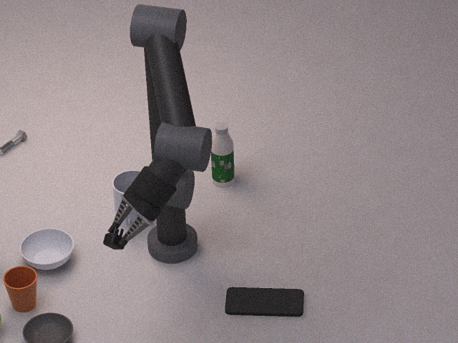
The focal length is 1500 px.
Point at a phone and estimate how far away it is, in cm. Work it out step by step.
Location: (264, 301)
Endpoints: (225, 300), (303, 303)
Size in the image = sqrt((303 - 225)**2 + (303 - 300)**2) = 78 px
Real size ~ 15.9 cm
Distance = focal length * real size / size in the image = 1500 * 15.9 / 78 = 305.8 cm
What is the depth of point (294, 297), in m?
3.10
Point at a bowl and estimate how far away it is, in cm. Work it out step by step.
Location: (46, 248)
Endpoints: (20, 249), (72, 249)
Size in the image = 72 - 20 = 52 px
Real size ~ 11.1 cm
Distance = focal length * real size / size in the image = 1500 * 11.1 / 52 = 320.2 cm
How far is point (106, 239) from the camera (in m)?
2.80
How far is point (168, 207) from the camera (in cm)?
313.0
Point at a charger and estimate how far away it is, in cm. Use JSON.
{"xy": [114, 239], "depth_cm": 279.1}
